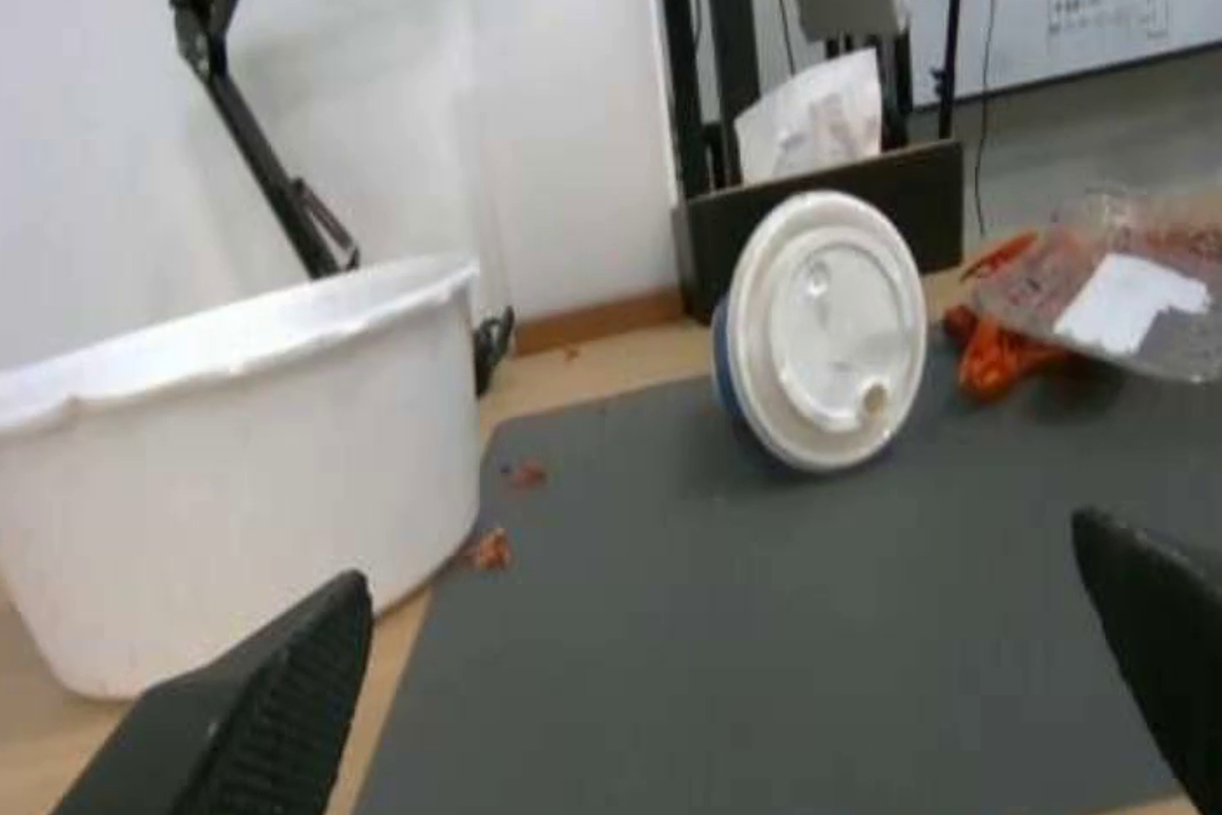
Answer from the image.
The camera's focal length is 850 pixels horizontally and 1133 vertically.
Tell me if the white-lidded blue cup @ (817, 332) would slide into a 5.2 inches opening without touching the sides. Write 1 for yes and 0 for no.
1
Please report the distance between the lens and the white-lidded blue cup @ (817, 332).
Its depth is about 0.357 meters.
